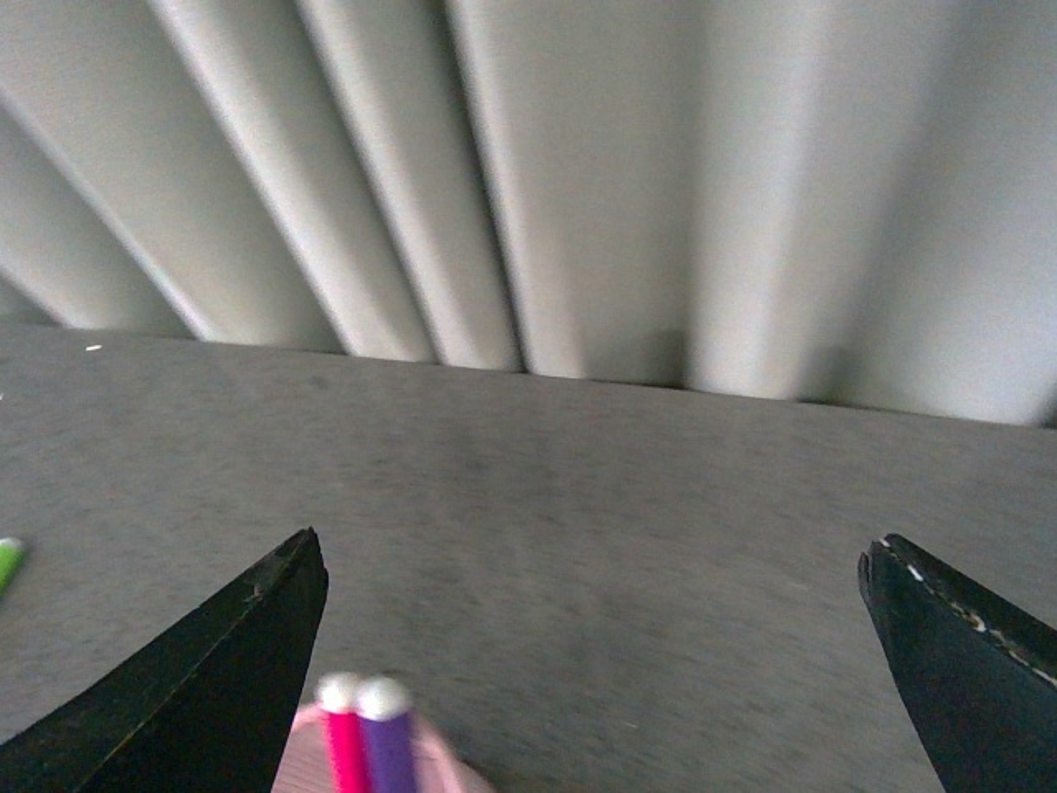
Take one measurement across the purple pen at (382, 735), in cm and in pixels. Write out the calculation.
Physical size ≈ 1.4 cm
Edge pixels: (364, 737), (410, 734)
Size in the image = √((410 - 364)² + (737 - 734)²) = 46 px
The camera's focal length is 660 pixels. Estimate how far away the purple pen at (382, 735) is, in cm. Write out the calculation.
Depth = focal length · physical size / size in the image = 660 · 1.4 / 46 = 20.1 cm
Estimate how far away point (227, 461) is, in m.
0.425
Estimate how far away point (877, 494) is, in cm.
34.4
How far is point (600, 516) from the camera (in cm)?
36.3
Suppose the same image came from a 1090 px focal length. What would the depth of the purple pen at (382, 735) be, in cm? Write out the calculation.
Depth = focal length · physical size / size in the image = 1090 · 1.4 / 46 = 33.2 cm
